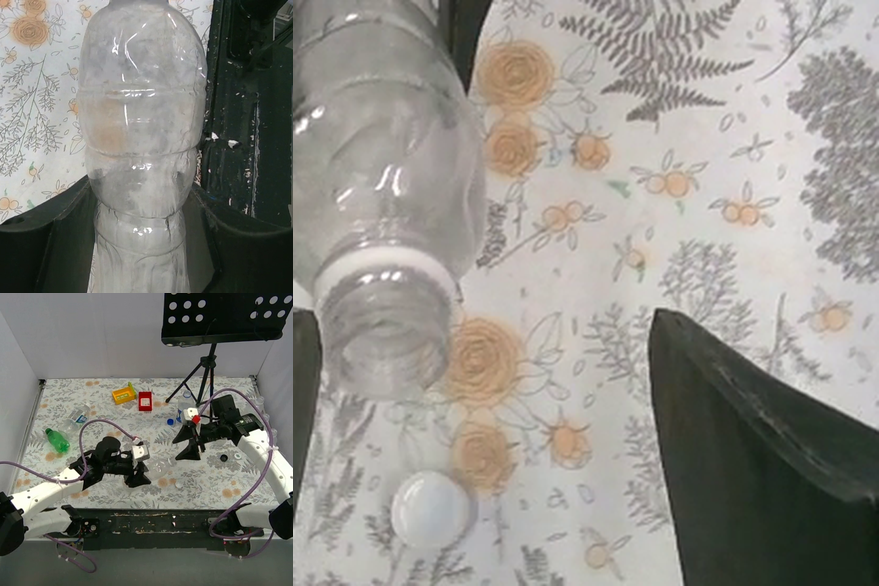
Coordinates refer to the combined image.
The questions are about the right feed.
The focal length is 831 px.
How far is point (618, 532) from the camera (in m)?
0.35
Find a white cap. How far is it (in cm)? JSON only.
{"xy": [431, 509], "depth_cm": 36.1}
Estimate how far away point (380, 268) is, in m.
0.17
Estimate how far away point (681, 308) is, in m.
0.38
